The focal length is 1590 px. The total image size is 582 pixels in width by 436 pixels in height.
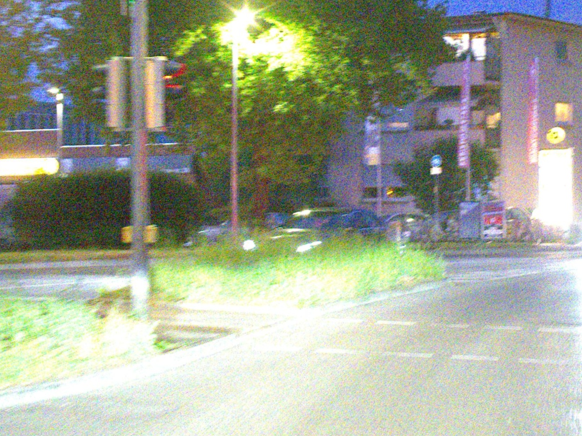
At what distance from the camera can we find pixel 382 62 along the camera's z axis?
137 ft

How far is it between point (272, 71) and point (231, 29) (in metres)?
1.60

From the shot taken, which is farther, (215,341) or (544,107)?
(544,107)

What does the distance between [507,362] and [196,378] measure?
3.46m

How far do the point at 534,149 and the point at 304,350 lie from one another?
187 feet

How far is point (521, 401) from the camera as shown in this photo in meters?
12.4

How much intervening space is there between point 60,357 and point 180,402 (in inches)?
45.9

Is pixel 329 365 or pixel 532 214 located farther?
pixel 532 214

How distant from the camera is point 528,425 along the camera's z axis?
11.0 m

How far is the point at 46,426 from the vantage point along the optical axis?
1015 centimetres

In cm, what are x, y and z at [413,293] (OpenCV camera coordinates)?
(190, 117, 2469)

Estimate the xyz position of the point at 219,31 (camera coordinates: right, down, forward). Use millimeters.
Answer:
(-1832, -4762, 41054)

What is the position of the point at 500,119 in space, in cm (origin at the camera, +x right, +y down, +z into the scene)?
(912, -429, 6930)

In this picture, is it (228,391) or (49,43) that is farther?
(49,43)

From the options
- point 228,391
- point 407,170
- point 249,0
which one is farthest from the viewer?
point 407,170

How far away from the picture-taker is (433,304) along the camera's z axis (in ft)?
73.9

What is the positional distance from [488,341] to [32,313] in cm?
573

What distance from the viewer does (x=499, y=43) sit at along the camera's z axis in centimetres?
6895

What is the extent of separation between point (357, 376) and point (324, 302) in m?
7.45

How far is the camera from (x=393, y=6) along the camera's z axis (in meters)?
40.2

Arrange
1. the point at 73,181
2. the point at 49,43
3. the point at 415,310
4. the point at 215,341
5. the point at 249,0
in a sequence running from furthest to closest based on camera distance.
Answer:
the point at 73,181
the point at 249,0
the point at 49,43
the point at 415,310
the point at 215,341

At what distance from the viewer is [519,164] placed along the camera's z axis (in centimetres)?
7013

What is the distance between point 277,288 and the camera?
2126cm
